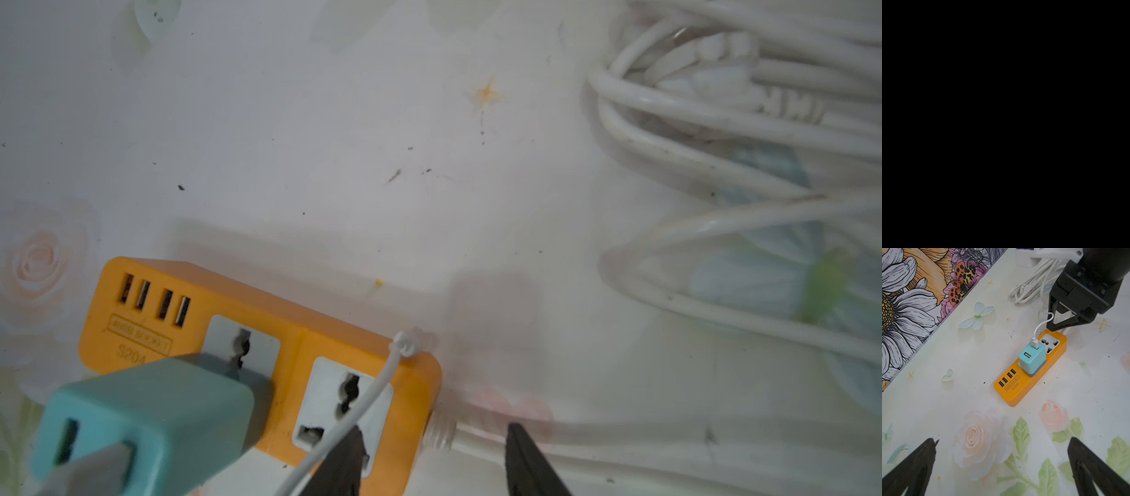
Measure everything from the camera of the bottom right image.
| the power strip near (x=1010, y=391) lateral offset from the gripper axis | 13 mm right |
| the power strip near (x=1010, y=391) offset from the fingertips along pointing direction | 143 mm |
